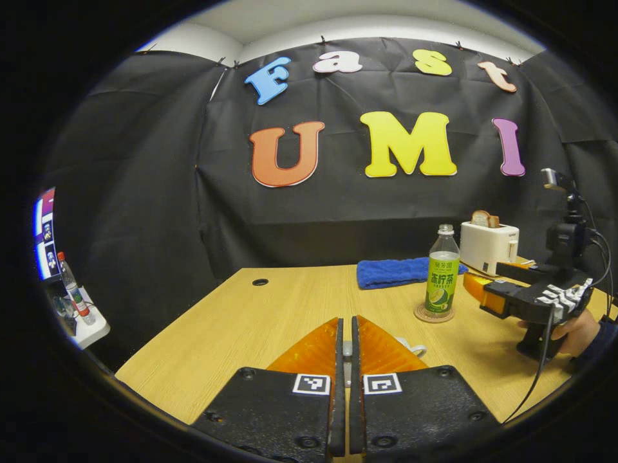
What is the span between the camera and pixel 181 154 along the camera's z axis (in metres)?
0.700

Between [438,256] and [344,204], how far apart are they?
428 millimetres

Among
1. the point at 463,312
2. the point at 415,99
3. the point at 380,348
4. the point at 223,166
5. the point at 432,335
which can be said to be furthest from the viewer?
the point at 223,166

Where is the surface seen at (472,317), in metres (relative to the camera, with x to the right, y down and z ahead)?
(0.314, 0.197, 0.275)

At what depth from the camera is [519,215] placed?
49.1cm

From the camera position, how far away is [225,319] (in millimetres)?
401

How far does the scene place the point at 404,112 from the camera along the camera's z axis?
0.586m

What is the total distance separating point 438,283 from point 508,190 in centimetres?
63.1

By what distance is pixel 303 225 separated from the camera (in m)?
0.726

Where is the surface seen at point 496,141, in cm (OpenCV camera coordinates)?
(70.0, -41.8, 47.3)

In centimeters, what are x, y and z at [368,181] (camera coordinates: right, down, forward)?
(19.8, -19.5, 66.1)

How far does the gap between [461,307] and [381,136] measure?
0.656 metres

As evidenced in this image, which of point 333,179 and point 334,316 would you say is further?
point 333,179

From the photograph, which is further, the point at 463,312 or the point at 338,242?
the point at 338,242

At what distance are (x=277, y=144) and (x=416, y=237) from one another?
65.7 cm

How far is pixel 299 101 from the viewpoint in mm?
705

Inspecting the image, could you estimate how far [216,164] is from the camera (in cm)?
76.8

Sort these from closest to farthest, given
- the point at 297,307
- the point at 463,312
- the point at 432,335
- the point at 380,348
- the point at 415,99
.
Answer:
the point at 380,348 < the point at 432,335 < the point at 463,312 < the point at 297,307 < the point at 415,99

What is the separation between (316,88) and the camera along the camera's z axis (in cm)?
67.6

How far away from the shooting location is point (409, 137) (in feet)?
1.956

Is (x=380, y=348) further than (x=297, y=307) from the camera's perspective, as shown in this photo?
No

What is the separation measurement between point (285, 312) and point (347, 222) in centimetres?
39.8

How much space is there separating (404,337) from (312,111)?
2.876 feet
